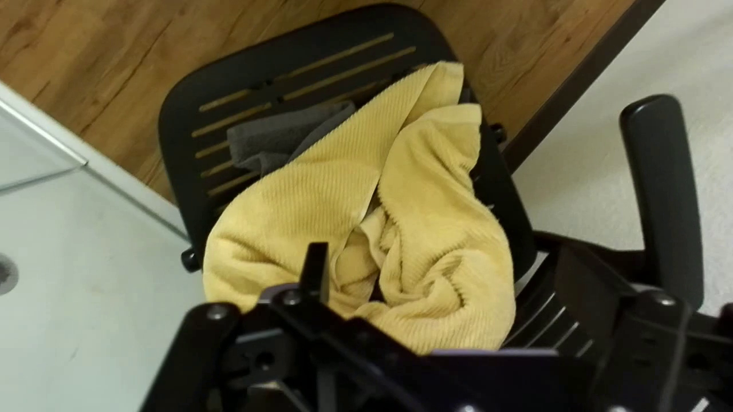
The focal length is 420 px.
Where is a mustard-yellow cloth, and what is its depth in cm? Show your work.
Pixel: (435, 189)
Edge pixels: (203, 260), (481, 202)
Size in the image = sqrt((481 - 203)^2 + (260 - 202)^2) = 284 px
True size: about 37.5 cm
Distance from the camera = focal length * true size / size in the image = 420 * 37.5 / 284 = 55.5 cm
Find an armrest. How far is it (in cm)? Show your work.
Pixel: (661, 189)
Edge pixels: (638, 208), (697, 200)
Size in the image = sqrt((697 - 638)^2 + (208 - 200)^2) = 60 px
True size: about 5.5 cm
Distance from the camera = focal length * true size / size in the image = 420 * 5.5 / 60 = 38.5 cm
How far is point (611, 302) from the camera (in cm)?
12.7
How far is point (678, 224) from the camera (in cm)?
40.6
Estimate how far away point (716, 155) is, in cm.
64.4
